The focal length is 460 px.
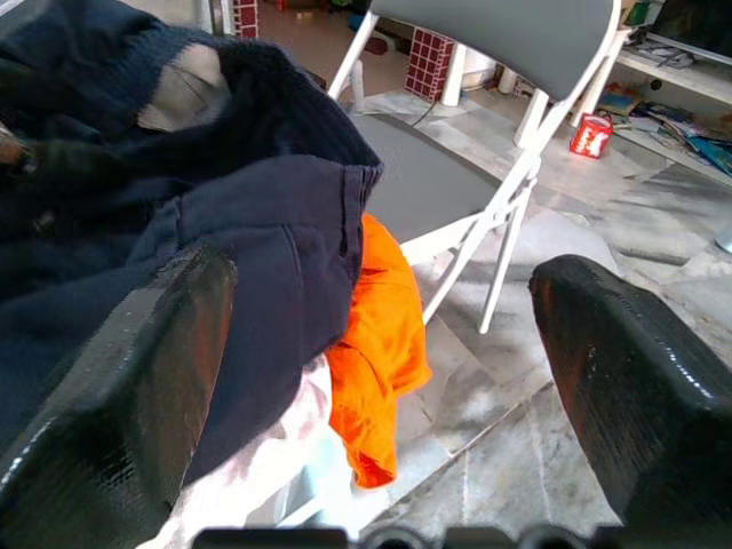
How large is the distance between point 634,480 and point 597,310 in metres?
0.025

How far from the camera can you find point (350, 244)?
24.1cm

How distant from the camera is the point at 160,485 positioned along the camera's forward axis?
2.76 inches

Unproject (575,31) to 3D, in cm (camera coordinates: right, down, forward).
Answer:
(27.9, -31.9, 61.7)

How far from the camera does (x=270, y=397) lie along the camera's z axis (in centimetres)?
19.0

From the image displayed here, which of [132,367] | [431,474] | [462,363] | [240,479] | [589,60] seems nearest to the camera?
[132,367]

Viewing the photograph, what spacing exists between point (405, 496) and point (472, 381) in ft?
0.954

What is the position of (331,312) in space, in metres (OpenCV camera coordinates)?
(-0.017, 0.020, 0.221)

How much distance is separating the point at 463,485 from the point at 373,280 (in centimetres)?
66.9

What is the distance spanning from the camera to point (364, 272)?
0.303m

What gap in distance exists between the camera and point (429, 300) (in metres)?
0.758

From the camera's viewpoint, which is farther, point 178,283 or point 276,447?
point 276,447

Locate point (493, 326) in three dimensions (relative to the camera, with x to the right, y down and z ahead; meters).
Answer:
(0.302, 0.133, 1.110)

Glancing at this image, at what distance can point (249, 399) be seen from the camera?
0.598 ft

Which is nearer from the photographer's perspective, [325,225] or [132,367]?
[132,367]

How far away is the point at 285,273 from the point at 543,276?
120mm

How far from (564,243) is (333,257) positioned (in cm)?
132.4

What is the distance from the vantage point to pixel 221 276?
0.094 meters

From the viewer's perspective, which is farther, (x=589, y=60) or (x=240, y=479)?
(x=589, y=60)

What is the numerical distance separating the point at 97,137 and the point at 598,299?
29.1cm

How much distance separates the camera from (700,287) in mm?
1332

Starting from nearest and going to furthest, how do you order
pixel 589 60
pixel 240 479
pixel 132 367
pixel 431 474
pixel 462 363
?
pixel 132 367 < pixel 240 479 < pixel 589 60 < pixel 431 474 < pixel 462 363

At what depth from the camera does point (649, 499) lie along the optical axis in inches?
2.55
